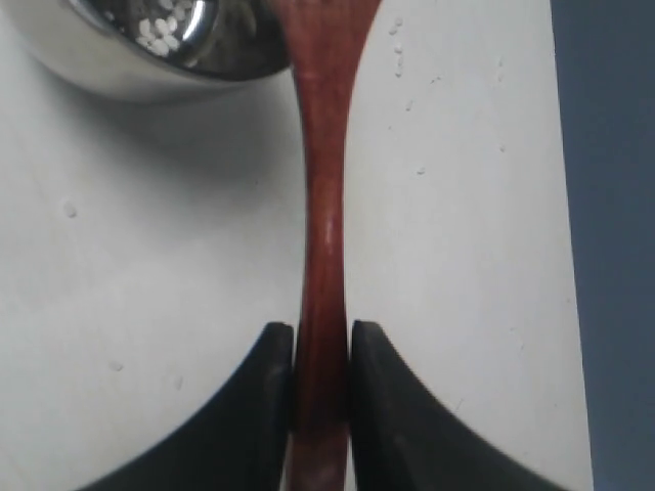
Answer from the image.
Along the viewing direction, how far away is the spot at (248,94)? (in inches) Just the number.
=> 7.5
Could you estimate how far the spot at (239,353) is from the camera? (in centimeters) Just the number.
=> 20.7
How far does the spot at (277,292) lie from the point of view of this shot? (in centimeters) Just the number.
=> 21.3
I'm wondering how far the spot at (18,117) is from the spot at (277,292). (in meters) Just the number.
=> 0.112
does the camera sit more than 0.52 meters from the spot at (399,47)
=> no
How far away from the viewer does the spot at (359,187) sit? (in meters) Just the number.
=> 0.229
